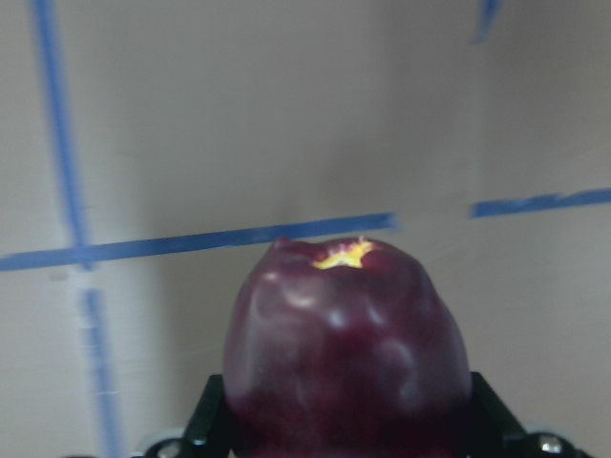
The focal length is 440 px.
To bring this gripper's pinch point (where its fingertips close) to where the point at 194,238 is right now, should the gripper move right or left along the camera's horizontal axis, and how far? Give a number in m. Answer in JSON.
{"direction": "left", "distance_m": 0.081}

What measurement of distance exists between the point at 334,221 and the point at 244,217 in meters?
0.055

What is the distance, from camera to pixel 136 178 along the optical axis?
256 mm

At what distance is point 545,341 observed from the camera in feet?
1.021

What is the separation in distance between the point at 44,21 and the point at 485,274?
0.298m

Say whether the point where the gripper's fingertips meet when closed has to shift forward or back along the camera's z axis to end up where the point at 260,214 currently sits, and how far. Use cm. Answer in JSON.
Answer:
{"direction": "forward", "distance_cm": 10.9}

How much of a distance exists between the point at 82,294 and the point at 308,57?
0.195m

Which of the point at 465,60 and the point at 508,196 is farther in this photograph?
the point at 508,196

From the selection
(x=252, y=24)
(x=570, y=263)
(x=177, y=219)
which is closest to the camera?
(x=252, y=24)

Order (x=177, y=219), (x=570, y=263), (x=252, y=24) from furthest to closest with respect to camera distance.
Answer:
(x=570, y=263) → (x=177, y=219) → (x=252, y=24)

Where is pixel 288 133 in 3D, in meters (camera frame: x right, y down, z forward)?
(-0.011, -0.057, 0.259)

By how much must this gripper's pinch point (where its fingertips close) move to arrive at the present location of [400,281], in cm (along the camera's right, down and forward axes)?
(2.6, -3.6, 2.6)

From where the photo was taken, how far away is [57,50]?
0.236 metres

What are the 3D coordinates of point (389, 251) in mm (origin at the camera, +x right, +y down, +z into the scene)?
(38, 10, 209)

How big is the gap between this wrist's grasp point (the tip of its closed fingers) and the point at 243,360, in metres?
0.037

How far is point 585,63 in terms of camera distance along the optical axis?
267 millimetres

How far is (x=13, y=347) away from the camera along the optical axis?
0.272 m

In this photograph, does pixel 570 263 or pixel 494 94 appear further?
pixel 570 263

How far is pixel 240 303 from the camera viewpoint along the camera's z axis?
0.188 metres

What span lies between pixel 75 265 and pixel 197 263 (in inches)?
2.79

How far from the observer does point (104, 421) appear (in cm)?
29.0

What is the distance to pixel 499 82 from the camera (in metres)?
0.264

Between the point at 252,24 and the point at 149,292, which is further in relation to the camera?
the point at 149,292

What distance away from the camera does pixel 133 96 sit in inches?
9.67

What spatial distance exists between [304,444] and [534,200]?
0.220 m

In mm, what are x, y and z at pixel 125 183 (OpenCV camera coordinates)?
(-106, -27, 256)

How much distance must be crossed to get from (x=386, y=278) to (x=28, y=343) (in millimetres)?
231
